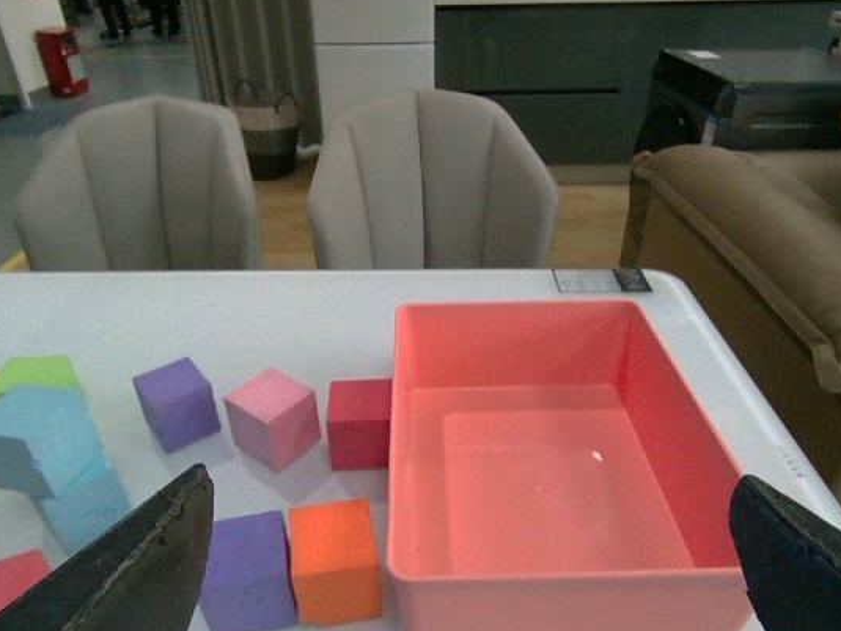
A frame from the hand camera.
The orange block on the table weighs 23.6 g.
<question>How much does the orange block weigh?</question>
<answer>The orange block weighs 23.6 g.</answer>
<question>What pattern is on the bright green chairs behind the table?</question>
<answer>The chairs are grey, not bright green.</answer>
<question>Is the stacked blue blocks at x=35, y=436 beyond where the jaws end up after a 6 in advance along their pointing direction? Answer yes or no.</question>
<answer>yes</answer>
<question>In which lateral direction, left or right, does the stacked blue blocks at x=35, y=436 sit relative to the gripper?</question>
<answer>left</answer>
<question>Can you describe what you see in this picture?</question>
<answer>Colorful blocks and an open pinkish-red bin sit on a white table, with two padded chairs behind it and a brown sofa to the right.</answer>
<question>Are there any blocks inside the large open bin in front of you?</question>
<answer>No, it's empty.</answer>
